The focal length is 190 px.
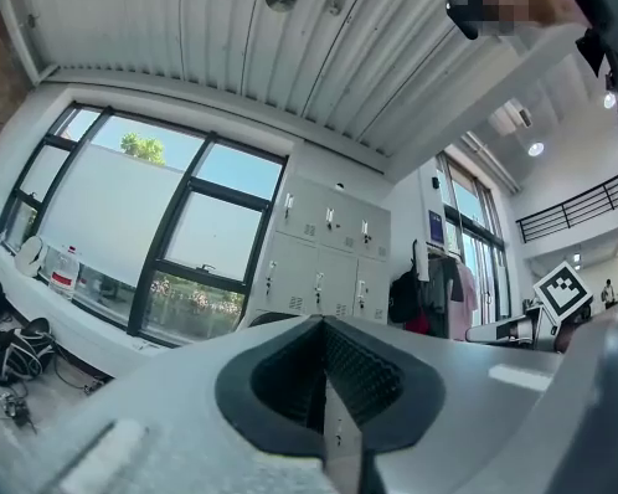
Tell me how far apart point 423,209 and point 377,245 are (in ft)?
5.048

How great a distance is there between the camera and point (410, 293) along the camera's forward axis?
5.180 feet

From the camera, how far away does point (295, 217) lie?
1132 mm

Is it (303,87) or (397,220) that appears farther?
(397,220)

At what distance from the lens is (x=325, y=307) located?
1074 mm

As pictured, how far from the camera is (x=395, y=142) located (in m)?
1.856

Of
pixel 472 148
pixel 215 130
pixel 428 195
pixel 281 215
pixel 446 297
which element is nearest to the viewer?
pixel 281 215

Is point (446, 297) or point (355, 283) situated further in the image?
point (446, 297)

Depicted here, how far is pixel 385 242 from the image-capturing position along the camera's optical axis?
1.335m

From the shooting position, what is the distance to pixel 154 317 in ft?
4.426

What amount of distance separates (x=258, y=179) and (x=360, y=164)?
3.992ft

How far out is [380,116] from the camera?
1.572 m

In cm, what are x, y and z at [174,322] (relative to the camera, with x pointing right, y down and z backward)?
(-115.0, 66.8, -140.2)

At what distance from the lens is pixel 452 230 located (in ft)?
9.858

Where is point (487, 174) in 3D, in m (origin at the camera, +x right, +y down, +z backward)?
(5.161, -1.962, -3.836)

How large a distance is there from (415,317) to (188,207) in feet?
7.552

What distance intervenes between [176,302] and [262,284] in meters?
1.040

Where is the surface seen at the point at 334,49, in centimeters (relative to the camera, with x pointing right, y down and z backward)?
(18.5, -158.9, -101.5)

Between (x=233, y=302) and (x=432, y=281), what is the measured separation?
6.181 ft

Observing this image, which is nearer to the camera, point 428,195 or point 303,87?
point 303,87

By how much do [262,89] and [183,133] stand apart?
1058mm

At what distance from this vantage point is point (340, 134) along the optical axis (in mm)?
1921

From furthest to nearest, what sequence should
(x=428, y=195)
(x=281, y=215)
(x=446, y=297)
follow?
(x=428, y=195) → (x=446, y=297) → (x=281, y=215)
